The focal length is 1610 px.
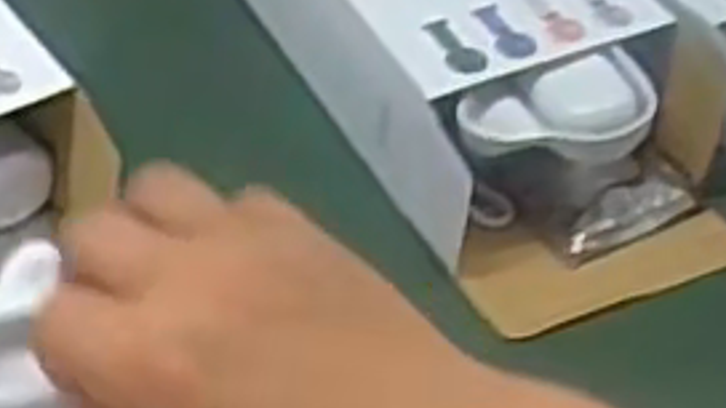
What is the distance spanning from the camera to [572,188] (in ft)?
1.766

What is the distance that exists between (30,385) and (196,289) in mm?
74

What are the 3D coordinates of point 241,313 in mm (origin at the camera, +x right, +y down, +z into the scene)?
(-28, 25, 372)

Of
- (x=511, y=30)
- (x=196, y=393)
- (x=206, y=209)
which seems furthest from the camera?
(x=511, y=30)

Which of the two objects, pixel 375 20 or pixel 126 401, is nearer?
pixel 126 401

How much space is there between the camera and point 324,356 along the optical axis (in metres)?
0.367

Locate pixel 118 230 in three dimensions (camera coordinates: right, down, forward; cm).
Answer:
(-6.2, 0.7, 40.7)

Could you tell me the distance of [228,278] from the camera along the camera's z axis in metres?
0.379

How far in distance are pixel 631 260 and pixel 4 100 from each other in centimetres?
20.3

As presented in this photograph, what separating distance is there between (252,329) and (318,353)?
0.65 inches

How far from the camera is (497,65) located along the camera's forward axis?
51.0 cm

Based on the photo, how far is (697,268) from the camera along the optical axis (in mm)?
509

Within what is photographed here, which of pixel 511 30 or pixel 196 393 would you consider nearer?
pixel 196 393

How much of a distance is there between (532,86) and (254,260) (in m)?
0.163

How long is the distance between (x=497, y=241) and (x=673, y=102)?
0.075 m

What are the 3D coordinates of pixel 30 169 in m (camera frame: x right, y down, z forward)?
(-0.107, -0.011, 0.519)

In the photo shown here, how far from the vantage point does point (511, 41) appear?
51.7 centimetres

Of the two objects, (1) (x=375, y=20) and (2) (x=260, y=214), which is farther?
(1) (x=375, y=20)

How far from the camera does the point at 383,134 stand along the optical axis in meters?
0.531

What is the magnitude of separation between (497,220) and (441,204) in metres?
0.029

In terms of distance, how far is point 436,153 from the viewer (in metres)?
0.504

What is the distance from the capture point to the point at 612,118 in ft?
1.668

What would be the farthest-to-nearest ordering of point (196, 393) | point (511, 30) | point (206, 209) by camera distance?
point (511, 30)
point (206, 209)
point (196, 393)
